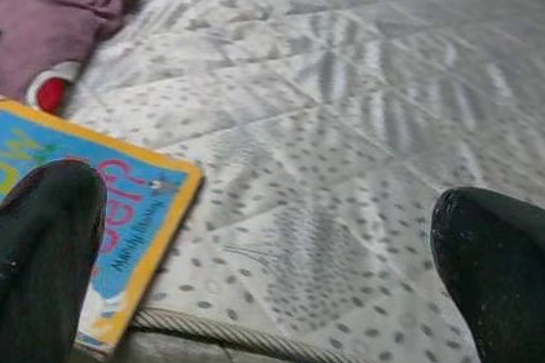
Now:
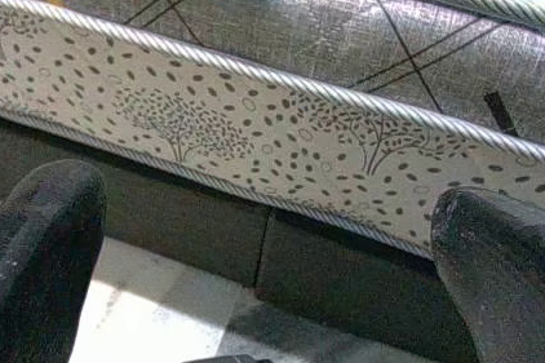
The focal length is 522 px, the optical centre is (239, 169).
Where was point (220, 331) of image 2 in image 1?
out of view
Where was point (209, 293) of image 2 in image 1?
out of view
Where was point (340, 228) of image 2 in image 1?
out of view
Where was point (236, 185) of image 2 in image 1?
out of view
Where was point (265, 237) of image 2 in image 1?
out of view
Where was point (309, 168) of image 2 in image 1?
out of view
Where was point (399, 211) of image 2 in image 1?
out of view
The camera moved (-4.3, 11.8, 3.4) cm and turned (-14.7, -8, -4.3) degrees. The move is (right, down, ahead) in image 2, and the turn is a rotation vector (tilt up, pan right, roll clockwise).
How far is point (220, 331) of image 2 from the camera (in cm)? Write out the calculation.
Same point in image 1: out of view, so can't triangulate
Estimated depth ≈ 57.0 cm
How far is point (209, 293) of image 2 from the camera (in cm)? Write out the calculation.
Same point in image 1: out of view, so can't triangulate
Estimated depth ≈ 59.2 cm
